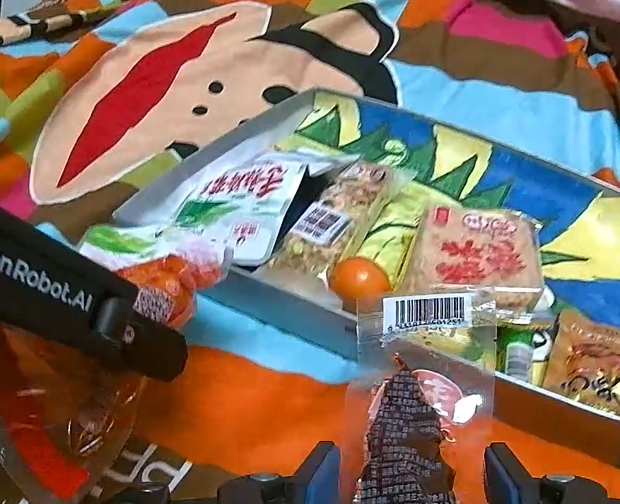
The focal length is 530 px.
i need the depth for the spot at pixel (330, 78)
51.0 cm.

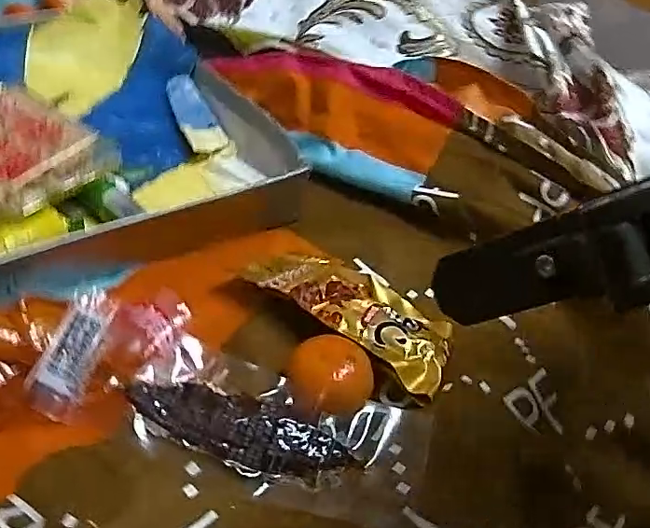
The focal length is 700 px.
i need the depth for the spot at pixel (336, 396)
24.9 cm.

